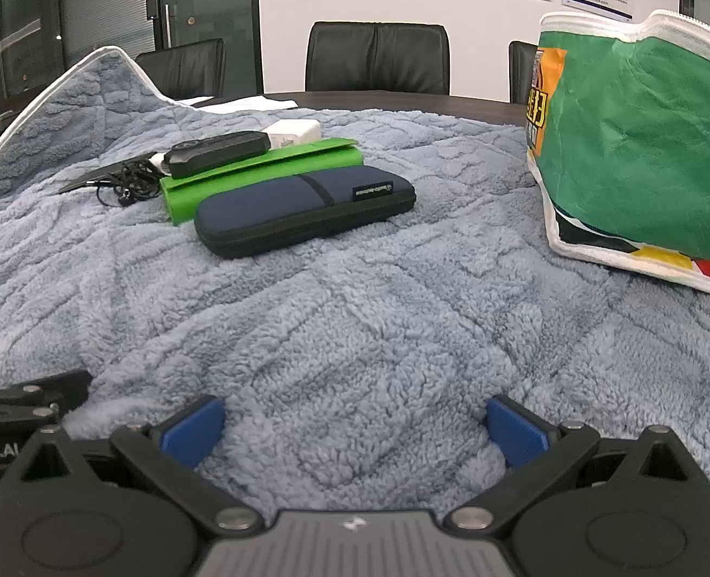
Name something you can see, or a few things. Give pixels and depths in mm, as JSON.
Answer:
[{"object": "navy case", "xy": [301, 210], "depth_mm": 212}]

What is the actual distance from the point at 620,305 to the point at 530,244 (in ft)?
0.211

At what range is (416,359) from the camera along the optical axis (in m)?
0.144

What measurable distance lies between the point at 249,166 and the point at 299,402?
0.197m

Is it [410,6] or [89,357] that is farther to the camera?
[410,6]

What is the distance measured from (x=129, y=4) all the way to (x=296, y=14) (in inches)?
56.01

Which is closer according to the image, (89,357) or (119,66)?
(89,357)

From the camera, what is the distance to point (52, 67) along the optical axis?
7.880 ft

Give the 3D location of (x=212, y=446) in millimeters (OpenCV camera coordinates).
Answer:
(-44, 48, 111)

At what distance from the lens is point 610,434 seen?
0.114m

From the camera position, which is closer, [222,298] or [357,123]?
[222,298]

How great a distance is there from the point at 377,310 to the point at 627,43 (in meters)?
0.188

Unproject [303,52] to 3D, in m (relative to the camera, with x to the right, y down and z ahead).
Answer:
(-0.352, -1.641, 2.421)

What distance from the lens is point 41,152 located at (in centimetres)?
35.6

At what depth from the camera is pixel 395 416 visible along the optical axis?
125 millimetres

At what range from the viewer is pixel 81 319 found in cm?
16.2

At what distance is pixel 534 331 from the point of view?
0.157 metres

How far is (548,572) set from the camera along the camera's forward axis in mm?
39
